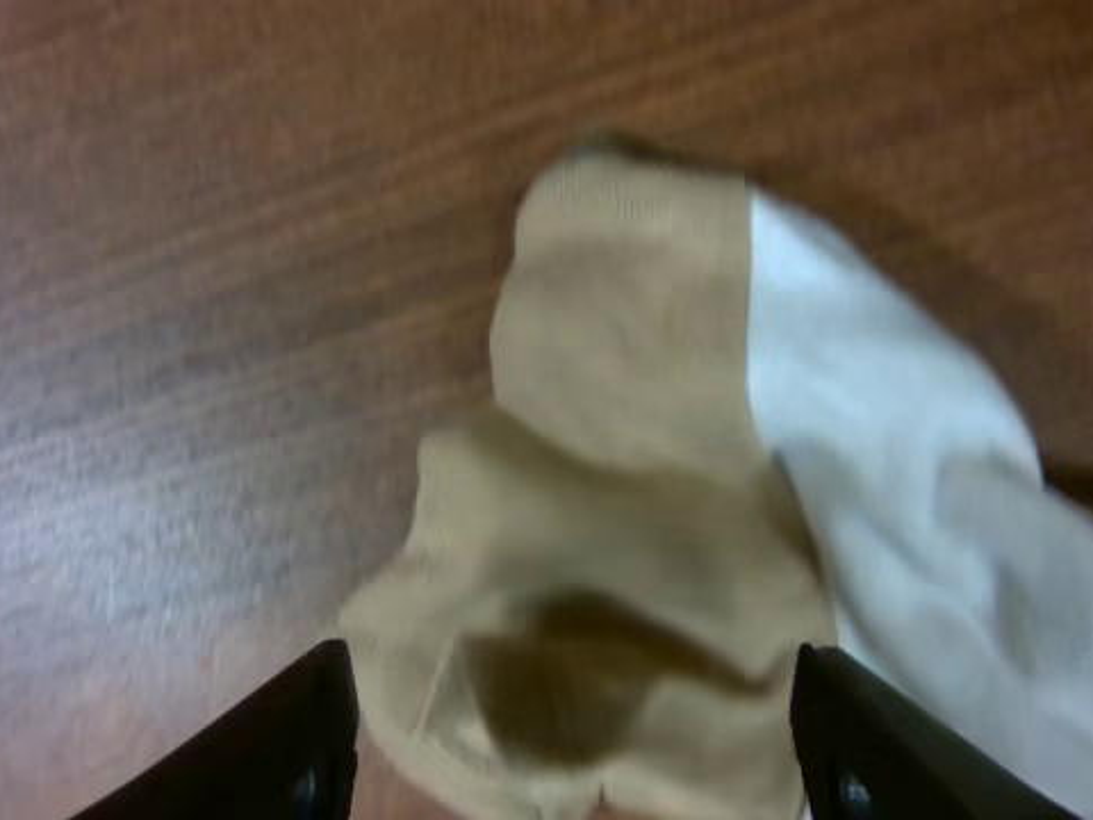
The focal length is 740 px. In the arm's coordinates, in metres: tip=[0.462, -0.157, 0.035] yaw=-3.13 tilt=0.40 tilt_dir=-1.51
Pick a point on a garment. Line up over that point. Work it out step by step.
Garment: pixel (738, 486)
Going straight down, the gripper lands at: (595, 609)
Gap right in the image ~ 0.023 m
Gap up in the image ~ 0.021 m
Image right, in the arm's axes = (cos(yaw), sin(yaw)) = (cos(-3.13), sin(-3.13)) = (-1.000, -0.012)
Image up, in the arm's axes = (-sin(yaw), cos(yaw)) = (0.012, -1.000)
Move = gap right * image right + gap up * image up = 0.023 * (-1.000, -0.012) + 0.021 * (0.012, -1.000) = (-0.023, -0.021) m
New position = tip + move = (0.462, -0.157) + (-0.023, -0.021) = (0.439, -0.178) m
Length of the move = sqrt((-0.023)**2 + (-0.021)**2) = 0.031 m
Lined up before the move (within 0.02 m)? 0.031 >= 0.02, so no
